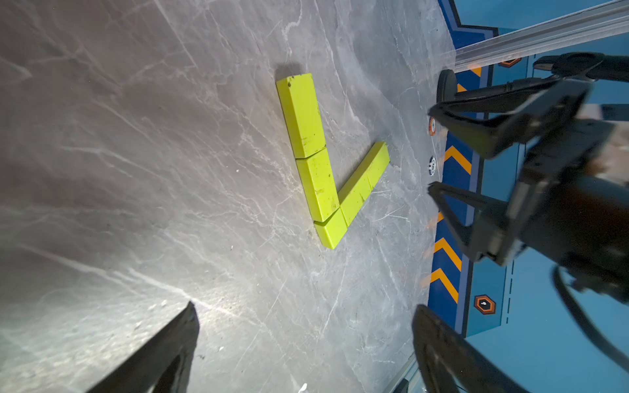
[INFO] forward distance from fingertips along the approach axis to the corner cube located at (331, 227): 121 mm
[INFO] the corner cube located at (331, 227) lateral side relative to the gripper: Right
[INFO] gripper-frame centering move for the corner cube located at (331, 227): Right 24 mm and down 41 mm
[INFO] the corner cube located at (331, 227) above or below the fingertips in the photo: Above
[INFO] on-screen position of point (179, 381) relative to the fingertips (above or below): Below
